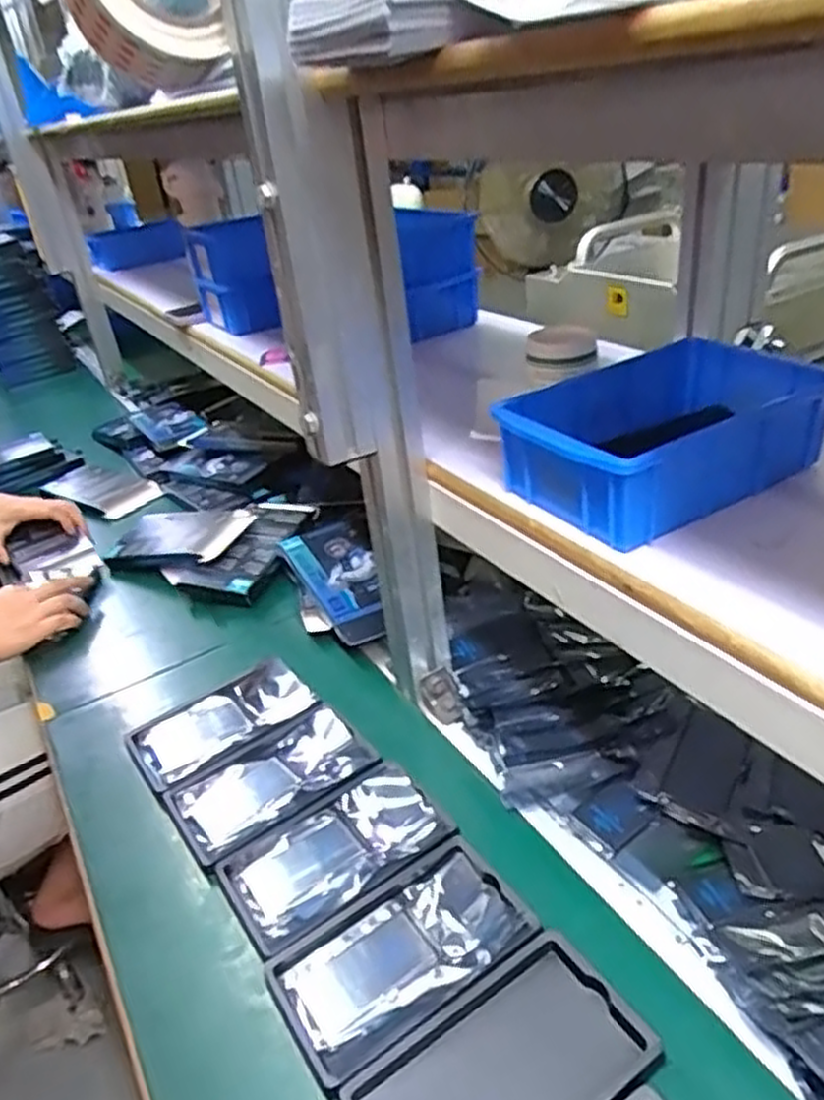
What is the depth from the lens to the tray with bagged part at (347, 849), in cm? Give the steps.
Edge pixels: (238, 917), (421, 792)
Actual size parallel to the image plane ≈ 16.4 cm
Size in pixels = sqrt((421 - 238)^2 + (917 - 792)^2) = 222 px
Focal length ≈ 780 px
Distance = focal length * actual size / size in pixels = 780 * 16.4 / 222 = 57.6 cm
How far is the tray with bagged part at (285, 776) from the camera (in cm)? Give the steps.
Edge pixels: (181, 834), (351, 728)
Actual size parallel to the image plane ≈ 16.5 cm
Size in pixels = sqrt((351 - 181)^2 + (834 - 728)^2) = 200 px
Distance = focal length * actual size / size in pixels = 780 * 16.5 / 200 = 64.3 cm
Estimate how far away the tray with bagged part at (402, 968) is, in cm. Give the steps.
Edge pixels: (295, 1036), (498, 880)
Actual size parallel to the image plane ≈ 16.5 cm
Size in pixels = sqrt((498 - 295)^2 + (1036 - 880)^2) = 256 px
Distance = focal length * actual size / size in pixels = 780 * 16.5 / 256 = 50.3 cm
